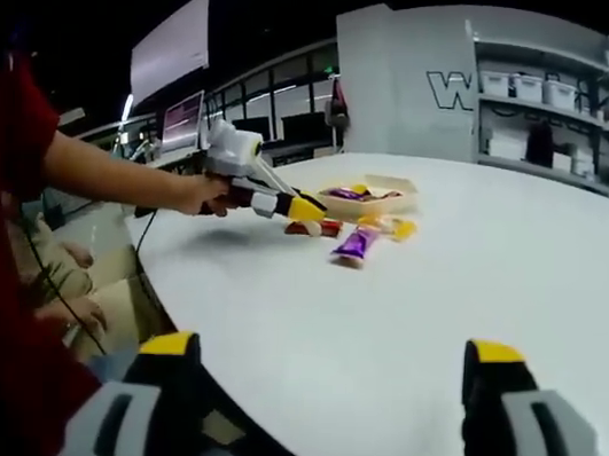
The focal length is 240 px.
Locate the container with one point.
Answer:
[371, 207]

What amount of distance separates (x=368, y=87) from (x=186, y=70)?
2324 millimetres

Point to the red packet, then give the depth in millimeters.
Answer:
[315, 228], 330 millimeters

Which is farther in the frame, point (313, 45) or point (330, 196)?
point (313, 45)

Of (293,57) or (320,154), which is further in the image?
(293,57)

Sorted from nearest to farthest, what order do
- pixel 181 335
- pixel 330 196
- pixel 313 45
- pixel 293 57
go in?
pixel 181 335 < pixel 330 196 < pixel 313 45 < pixel 293 57

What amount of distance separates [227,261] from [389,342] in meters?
0.219

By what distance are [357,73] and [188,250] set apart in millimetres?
2837

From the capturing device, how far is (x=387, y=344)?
157 millimetres

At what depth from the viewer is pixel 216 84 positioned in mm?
4187

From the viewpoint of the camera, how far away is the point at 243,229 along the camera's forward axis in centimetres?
39.3

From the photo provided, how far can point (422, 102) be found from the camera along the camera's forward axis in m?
2.153

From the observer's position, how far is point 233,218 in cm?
45.4

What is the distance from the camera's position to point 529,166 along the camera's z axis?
1.305 m

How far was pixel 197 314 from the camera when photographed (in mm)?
208

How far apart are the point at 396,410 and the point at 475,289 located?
0.152 metres

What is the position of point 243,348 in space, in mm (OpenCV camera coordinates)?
(-49, 94, 168)

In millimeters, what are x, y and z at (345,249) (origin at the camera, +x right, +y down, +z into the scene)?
(47, 24, 269)

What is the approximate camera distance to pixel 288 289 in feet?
0.774
